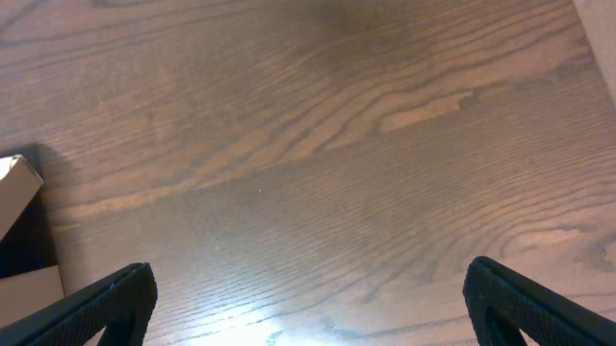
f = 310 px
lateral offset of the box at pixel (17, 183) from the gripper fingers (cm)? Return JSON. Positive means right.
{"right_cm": -30.6}
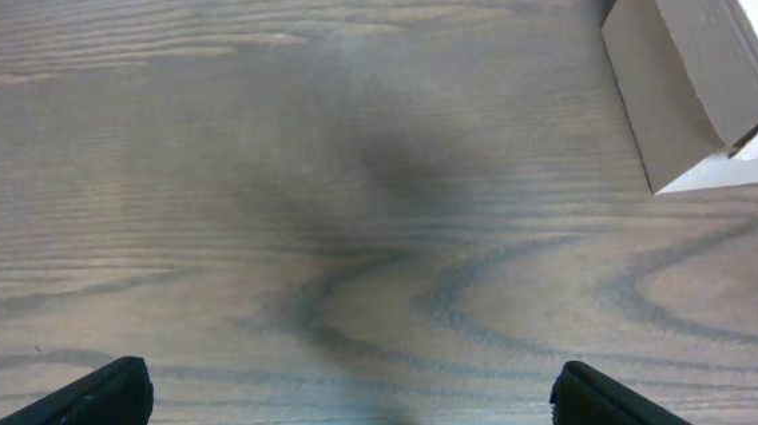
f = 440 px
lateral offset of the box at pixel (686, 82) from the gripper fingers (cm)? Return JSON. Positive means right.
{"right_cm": 18.3}
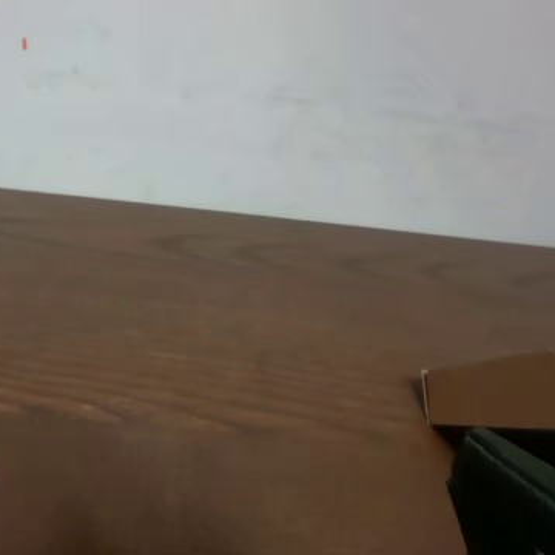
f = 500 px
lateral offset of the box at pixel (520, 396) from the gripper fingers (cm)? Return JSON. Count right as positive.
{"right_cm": 16.3}
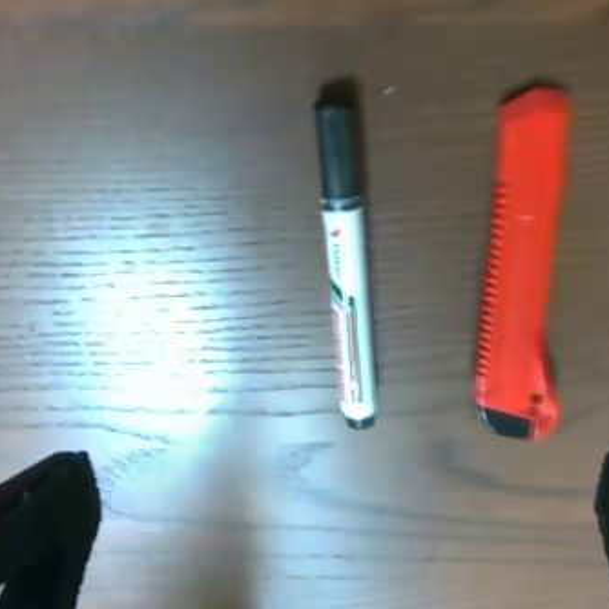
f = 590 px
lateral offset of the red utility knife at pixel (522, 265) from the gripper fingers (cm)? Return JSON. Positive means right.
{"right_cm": 7.0}
